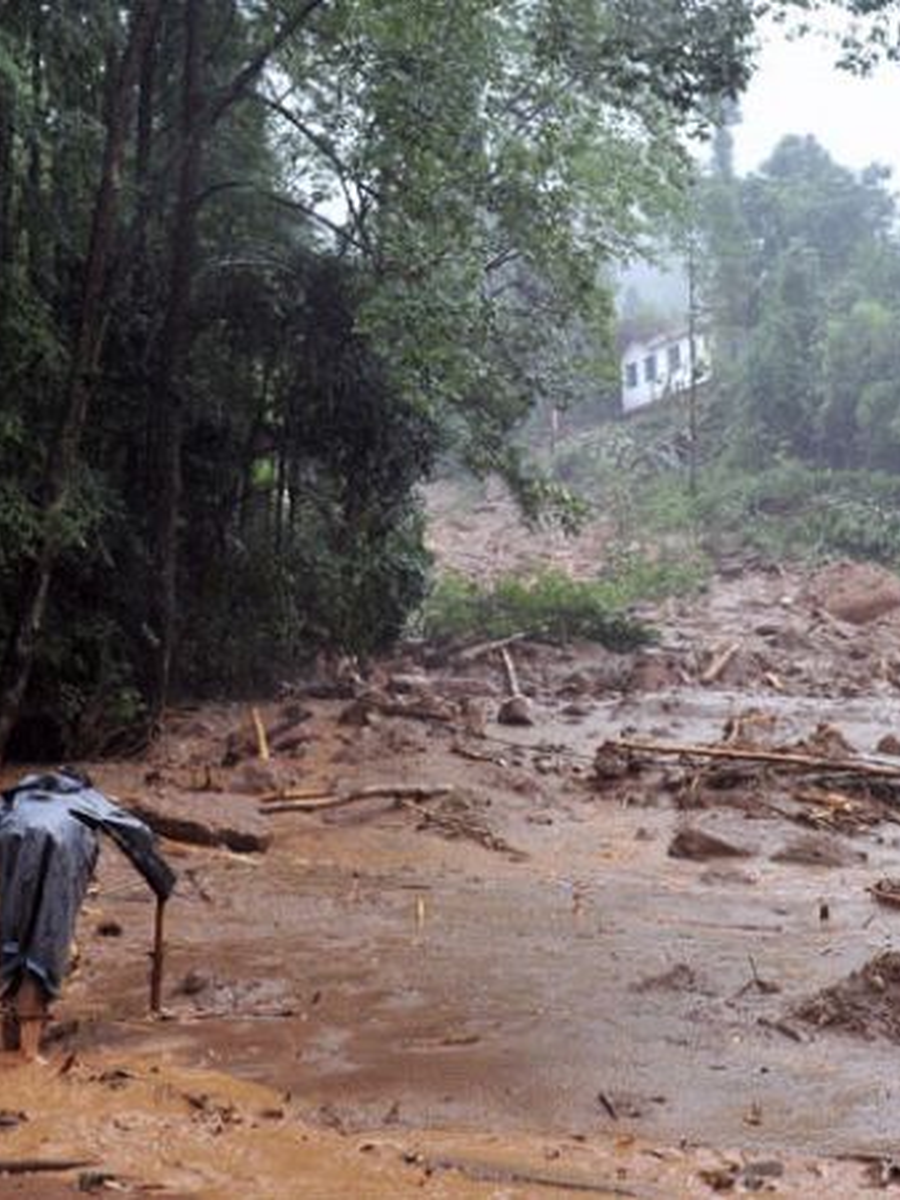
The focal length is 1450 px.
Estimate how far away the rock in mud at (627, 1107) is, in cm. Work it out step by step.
Endpoints: (596, 1102), (666, 1103)
Actual size ≈ 28.0 cm
Apparent size = √((666 - 596)² + (1103 - 1102)²) = 70 px
Depth = focal length · actual size / apparent size = 1450 · 28.0 / 70 = 580.0 cm
